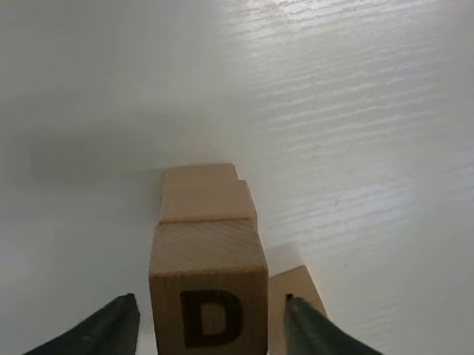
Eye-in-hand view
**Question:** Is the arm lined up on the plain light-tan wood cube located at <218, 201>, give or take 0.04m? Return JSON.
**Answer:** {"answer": true}

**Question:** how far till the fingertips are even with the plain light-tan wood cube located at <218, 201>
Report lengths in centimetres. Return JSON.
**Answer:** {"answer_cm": 2.6}

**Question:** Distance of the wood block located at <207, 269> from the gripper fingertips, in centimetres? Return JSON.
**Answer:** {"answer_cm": 3.8}

